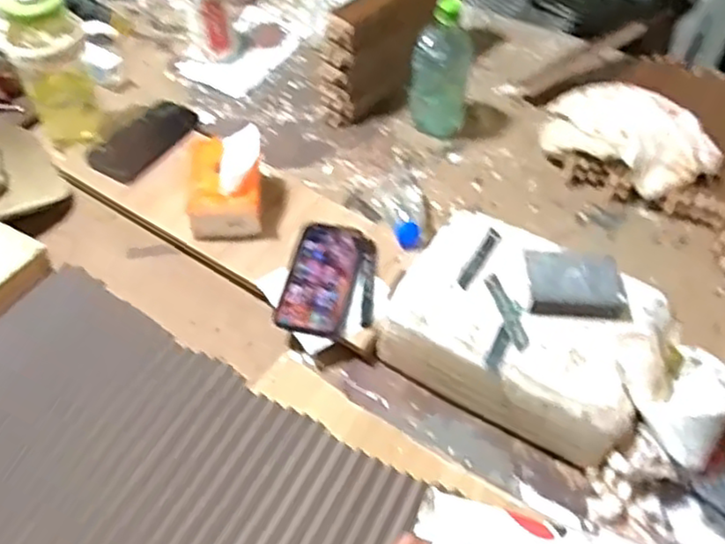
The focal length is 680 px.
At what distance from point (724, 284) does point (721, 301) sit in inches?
1.05

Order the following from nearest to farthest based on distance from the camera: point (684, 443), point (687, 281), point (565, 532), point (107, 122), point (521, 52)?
point (565, 532) → point (684, 443) → point (687, 281) → point (107, 122) → point (521, 52)

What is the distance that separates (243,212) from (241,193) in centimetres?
2.5

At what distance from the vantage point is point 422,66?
99.3 centimetres

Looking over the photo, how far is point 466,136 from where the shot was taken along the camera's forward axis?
109.8cm

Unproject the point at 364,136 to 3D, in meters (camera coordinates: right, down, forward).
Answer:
(0.001, -0.213, 1.081)

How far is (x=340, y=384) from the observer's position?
30.76 inches

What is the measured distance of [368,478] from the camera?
0.599m

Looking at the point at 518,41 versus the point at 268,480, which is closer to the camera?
the point at 268,480

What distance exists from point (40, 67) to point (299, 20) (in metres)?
0.500

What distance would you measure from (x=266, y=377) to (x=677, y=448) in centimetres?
42.9

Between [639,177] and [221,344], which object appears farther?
[639,177]

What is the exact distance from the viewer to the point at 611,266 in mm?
756

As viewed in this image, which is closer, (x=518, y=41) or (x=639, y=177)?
(x=639, y=177)

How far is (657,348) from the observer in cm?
64.9

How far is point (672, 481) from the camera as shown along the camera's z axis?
2.264ft

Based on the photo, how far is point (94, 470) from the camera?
57.5 cm

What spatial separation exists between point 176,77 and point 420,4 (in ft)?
1.398

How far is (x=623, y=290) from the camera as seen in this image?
0.759 metres

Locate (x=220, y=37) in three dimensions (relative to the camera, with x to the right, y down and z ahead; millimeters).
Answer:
(-246, -405, 1167)

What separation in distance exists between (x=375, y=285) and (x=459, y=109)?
377 millimetres

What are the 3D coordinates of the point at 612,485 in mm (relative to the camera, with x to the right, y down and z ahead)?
(249, 214, 696)

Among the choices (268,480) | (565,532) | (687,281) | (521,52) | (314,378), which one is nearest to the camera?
(565,532)
